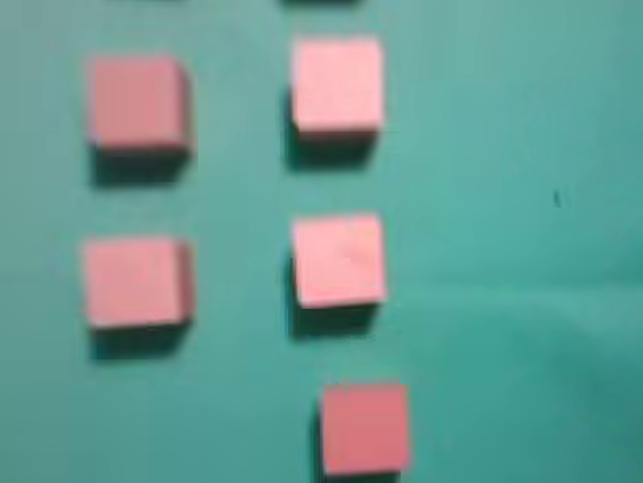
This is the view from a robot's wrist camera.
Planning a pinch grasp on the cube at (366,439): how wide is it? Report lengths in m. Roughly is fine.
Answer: Close to 0.03 m.
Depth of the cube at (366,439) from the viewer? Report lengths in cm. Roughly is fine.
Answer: Roughly 27 cm from the viewpoint.
